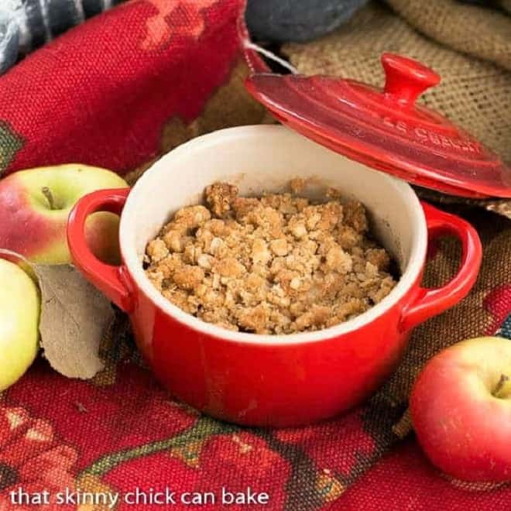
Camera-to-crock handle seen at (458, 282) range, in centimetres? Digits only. 44.9
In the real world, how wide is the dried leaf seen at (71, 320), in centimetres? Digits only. 2.5
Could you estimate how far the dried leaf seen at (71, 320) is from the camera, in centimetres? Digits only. 47.6
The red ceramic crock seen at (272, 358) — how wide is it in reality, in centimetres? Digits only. 12.8
